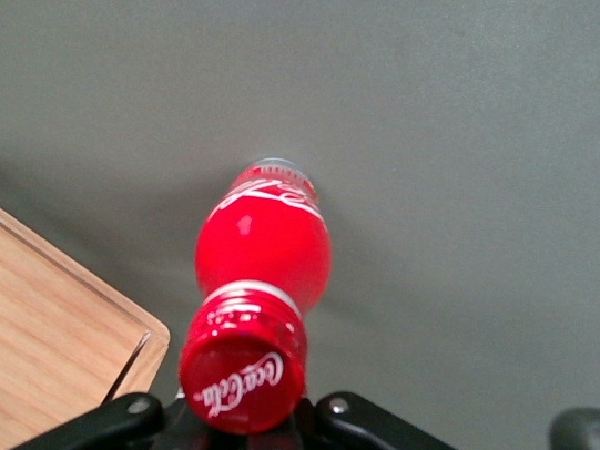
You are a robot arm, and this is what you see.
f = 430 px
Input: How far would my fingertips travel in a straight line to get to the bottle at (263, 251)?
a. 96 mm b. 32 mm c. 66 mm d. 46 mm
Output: d. 46 mm
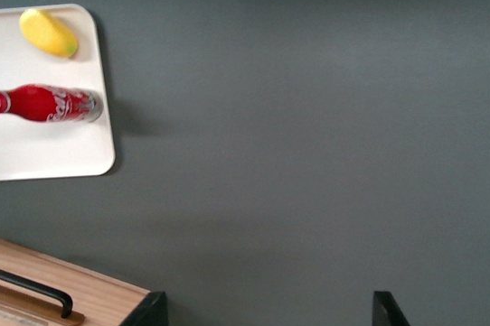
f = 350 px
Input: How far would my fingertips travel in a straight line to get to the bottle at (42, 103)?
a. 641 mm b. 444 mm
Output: b. 444 mm
